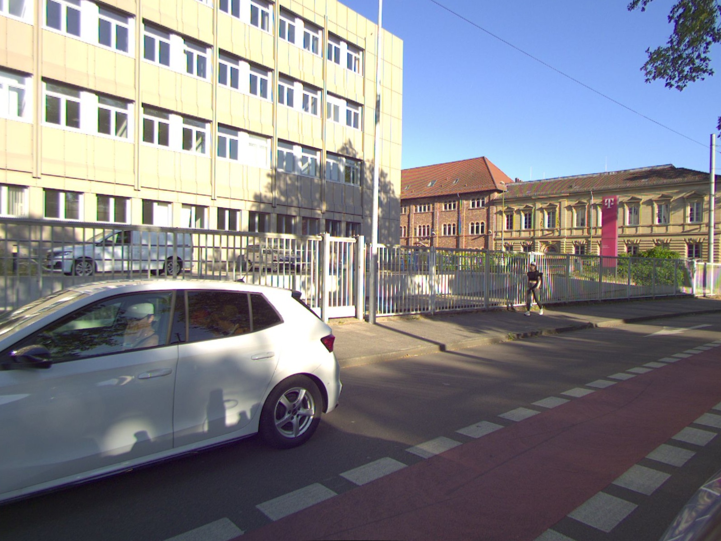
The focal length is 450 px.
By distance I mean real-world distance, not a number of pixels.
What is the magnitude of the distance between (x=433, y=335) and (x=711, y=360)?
476 cm

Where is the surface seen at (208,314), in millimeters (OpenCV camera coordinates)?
(-1380, 378, 4046)

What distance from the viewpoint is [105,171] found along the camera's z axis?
23.9 metres

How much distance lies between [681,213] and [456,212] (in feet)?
87.6

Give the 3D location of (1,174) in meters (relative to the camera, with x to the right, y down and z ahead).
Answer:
(-16.85, -4.34, 20.73)

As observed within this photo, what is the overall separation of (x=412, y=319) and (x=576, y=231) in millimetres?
48699

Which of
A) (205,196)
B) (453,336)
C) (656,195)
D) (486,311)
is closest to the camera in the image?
(453,336)

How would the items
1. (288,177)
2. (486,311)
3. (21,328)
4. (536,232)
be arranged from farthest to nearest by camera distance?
1. (536,232)
2. (288,177)
3. (486,311)
4. (21,328)

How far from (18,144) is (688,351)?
88.4 feet

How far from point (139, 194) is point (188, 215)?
554 centimetres

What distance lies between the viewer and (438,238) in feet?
219

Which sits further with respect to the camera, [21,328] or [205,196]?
[205,196]

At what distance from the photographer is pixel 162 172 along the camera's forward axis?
26.2 metres

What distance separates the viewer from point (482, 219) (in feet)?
203

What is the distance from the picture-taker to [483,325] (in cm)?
1118

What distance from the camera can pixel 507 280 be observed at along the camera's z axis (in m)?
22.5

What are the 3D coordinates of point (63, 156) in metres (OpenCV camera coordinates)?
(-15.17, -5.59, 22.63)

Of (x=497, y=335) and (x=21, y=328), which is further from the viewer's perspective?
(x=497, y=335)

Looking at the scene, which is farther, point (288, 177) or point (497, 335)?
point (288, 177)

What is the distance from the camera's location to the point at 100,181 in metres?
23.8

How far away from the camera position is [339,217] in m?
36.6

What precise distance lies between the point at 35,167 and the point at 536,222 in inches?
2045

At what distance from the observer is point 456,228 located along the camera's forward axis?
6473 centimetres
